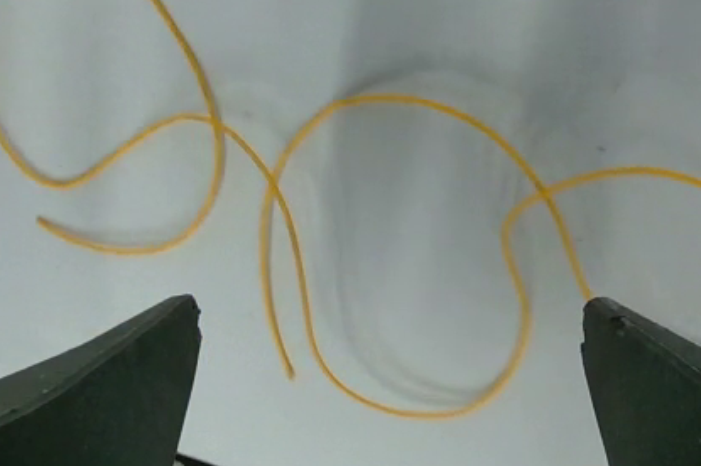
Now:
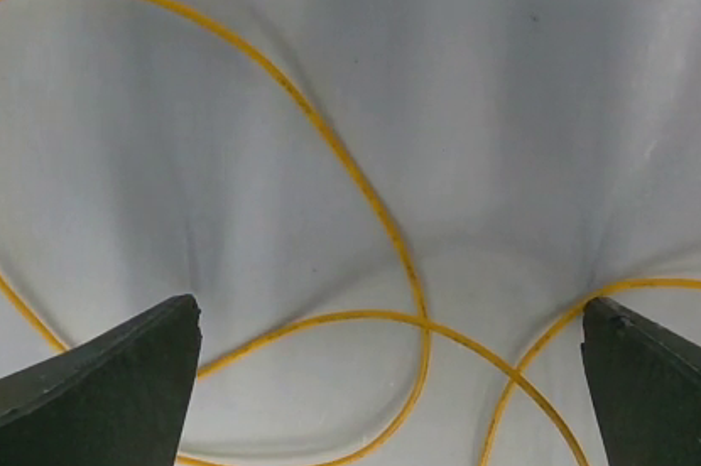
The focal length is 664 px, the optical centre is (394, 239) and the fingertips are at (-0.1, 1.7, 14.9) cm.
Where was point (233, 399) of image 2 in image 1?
[110, 193]
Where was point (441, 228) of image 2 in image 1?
[226, 64]
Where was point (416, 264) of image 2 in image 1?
[211, 90]
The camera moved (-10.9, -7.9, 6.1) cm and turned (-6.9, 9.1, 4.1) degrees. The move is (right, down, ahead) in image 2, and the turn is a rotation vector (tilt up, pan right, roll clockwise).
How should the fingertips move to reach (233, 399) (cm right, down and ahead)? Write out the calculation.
Match in image 1: (110, 193)
Lens distortion: small
Without the rotation = (110, 193) rotated by (6.9, -9.1, -4.1) degrees = (-37, 131)
Parallax in x = -37 − 233 = -270 px
Pixels from centre = -37 − 394 = -431 px
Depth = (focal length × move right − pixels from centre × move ahead) / parallax = (664 × (-10.9) − (-431) × 6.1) / (-270) = (-7237.6 − (-2629.1)) / (-270) = -4608.5 / (-270) = 17.1 cm
Right of the camera = (x − centre x) × depth / focal length = (233 − 394) × 17.1 / 664 = -4.1 cm
Down from the camera = (y − centre y) × depth / focal length = (399 − 239) × 17.1 / 664 = 4.1 cm
From the fingertips = (right, down, depth) − fingertips = (-4.1, 4.1, 17.1) − (-0.1, 1.7, 14.9) = (-4.0, 2.4, 2.2) cm
Between the fingers? no
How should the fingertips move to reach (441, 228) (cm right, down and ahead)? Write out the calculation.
Match in image 1: (226, 64)
Lens distortion: small
Without the rotation = (226, 64) rotated by (6.9, -9.1, -4.1) degrees = (82, -20)
Parallax in x = 82 − 441 = -359 px
Pixels from centre = 82 − 394 = -312 px
Depth = (focal length × move right − pixels from centre × move ahead) / parallax = (664 × (-10.9) − (-312) × 6.1) / (-359) = (-7237.6 − (-1903.2)) / (-359) = -5334.4 / (-359) = 14.9 cm
Right of the camera = (x − centre x) × depth / focal length = (441 − 394) × 14.9 / 664 = 1.1 cm
Down from the camera = (y − centre y) × depth / focal length = (228 − 239) × 14.9 / 664 = -0.2 cm
From the fingertips = (right, down, depth) − fingertips = (1.1, -0.2, 14.9) − (-0.1, 1.7, 14.9) = (1.2, -1.9, 0.0) cm
Between the fingers? maybe
